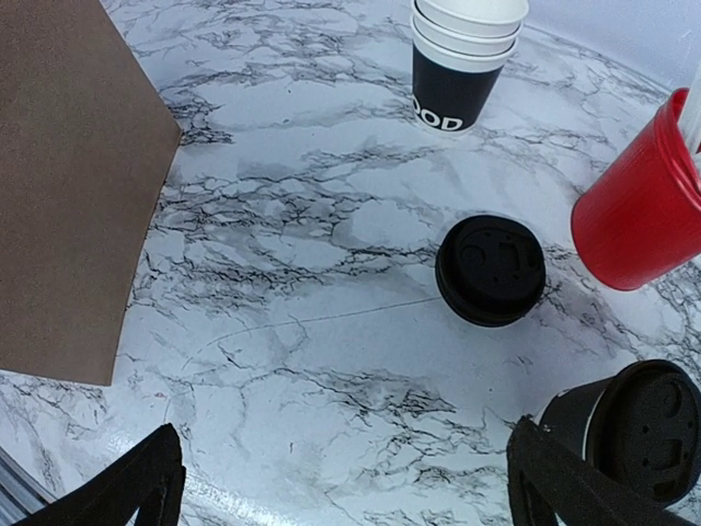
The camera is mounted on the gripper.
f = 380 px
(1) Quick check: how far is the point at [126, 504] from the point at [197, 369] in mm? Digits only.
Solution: 220
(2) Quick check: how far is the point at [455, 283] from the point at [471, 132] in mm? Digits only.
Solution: 167
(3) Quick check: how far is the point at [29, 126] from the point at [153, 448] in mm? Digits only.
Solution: 204
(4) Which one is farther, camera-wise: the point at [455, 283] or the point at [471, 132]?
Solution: point at [471, 132]
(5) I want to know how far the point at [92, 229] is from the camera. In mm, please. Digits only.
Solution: 239
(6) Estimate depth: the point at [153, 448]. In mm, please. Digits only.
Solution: 78
